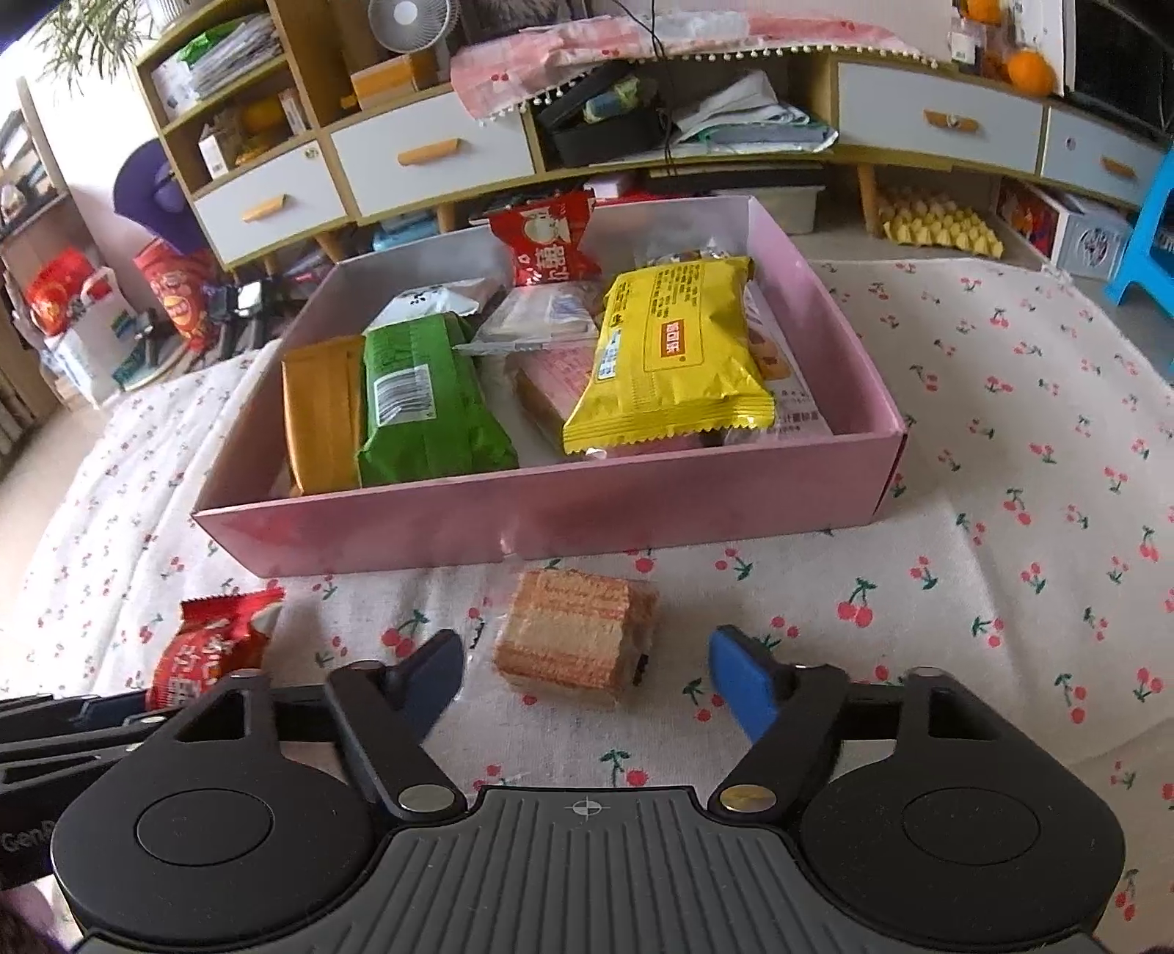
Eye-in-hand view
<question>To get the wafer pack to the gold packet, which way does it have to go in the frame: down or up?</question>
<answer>up</answer>
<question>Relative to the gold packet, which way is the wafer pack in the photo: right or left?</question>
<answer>right</answer>
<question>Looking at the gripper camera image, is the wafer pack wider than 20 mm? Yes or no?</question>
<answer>yes</answer>
